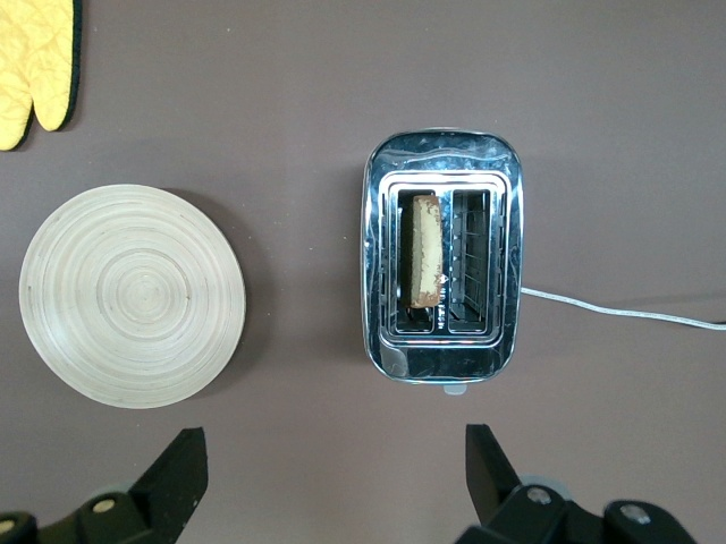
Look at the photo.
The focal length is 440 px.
In the photo, do the fingertips sit to the right or to the left of the toaster?
Answer: left
To put the toaster at the toast, which way in the frame must it move? Answer with up or down.
Answer: up
In image coordinates, is the end effector's position right of the toast?
Answer: no
